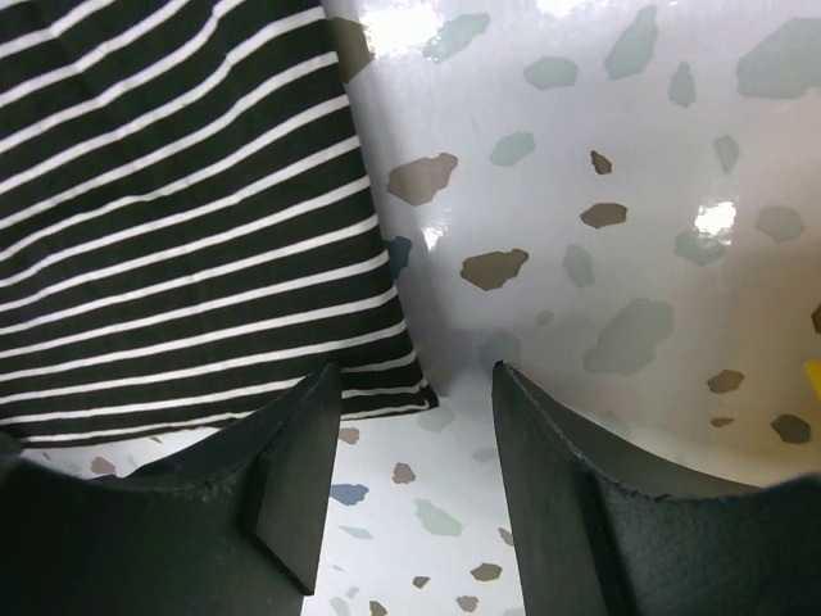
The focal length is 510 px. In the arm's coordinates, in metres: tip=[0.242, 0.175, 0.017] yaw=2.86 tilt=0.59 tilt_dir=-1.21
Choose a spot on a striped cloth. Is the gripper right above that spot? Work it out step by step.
Striped cloth: pixel (195, 259)
Spot straight below the gripper: (421, 369)
Gap right in the image ≈ -0.074 m
Gap up in the image ≈ 0.029 m
Image right, in the arm's axes = (cos(yaw), sin(yaw)) = (cos(2.86), sin(2.86)) = (-0.961, 0.278)
Image up, in the arm's axes = (-sin(yaw), cos(yaw)) = (-0.278, -0.961)
Move = gap right * image right + gap up * image up = -0.074 * (-0.961, 0.278) + 0.029 * (-0.278, -0.961) = (0.063, -0.048) m
New position = tip + move = (0.242, 0.175) + (0.063, -0.048) = (0.305, 0.127) m
Length of the move = sqrt(0.063^2 + (-0.048)^2) = 0.079 m
Lined up (within 0.02 m)? 0.079 >= 0.02, so no
